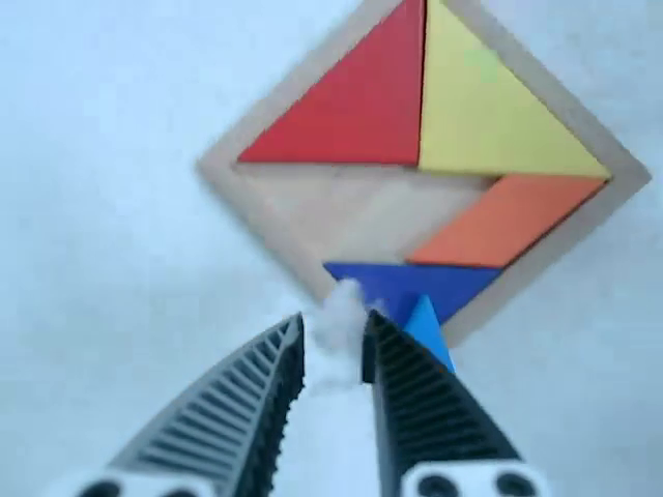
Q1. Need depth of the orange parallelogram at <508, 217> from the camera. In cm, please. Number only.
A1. 17.1

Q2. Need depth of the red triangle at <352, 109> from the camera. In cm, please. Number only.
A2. 17.8

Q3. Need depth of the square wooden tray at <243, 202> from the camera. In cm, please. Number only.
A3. 18.9

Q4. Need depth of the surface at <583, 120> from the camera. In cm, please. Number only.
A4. 17.0

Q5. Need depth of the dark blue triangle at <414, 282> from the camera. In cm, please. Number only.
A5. 17.6

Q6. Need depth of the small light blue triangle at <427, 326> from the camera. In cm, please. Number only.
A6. 16.8

